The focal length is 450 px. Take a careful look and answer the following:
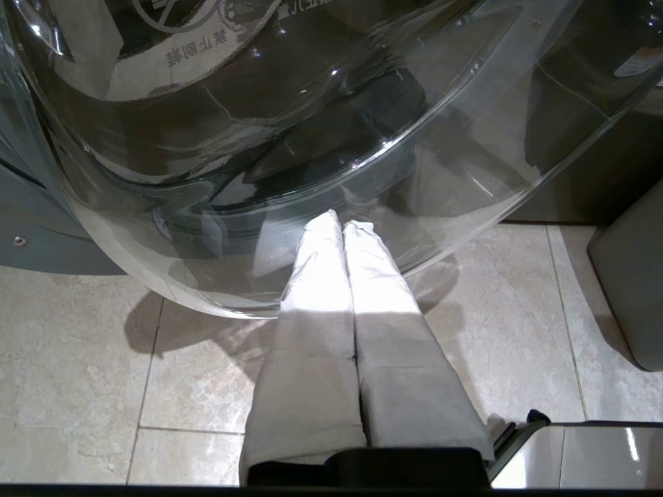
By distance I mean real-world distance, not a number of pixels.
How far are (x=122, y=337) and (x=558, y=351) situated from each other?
2.276 ft

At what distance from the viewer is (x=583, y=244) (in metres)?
0.834

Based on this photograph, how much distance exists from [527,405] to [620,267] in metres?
0.267

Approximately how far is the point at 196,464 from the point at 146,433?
87 millimetres

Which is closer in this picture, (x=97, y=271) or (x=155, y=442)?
(x=97, y=271)

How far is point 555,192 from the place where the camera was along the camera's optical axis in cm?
74.6

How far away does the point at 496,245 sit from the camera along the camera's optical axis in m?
0.820

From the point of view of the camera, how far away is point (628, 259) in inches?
28.39

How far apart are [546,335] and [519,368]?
0.076 m

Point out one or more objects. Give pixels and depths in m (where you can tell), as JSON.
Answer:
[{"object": "open glass door", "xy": [285, 151]}, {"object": "pale tiled floor", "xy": [30, 359], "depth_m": 0.672}]

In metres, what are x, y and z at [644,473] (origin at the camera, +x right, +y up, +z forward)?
(0.299, -0.216, 0.450)

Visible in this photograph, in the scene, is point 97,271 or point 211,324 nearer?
point 97,271

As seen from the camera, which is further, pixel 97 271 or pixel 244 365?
pixel 244 365

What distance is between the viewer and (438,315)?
29.56 inches

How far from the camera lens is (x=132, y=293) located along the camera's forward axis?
0.736 meters

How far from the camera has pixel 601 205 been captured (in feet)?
2.576

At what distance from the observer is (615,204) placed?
0.787 m

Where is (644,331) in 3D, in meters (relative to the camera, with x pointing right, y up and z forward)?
(0.467, -0.125, 0.705)
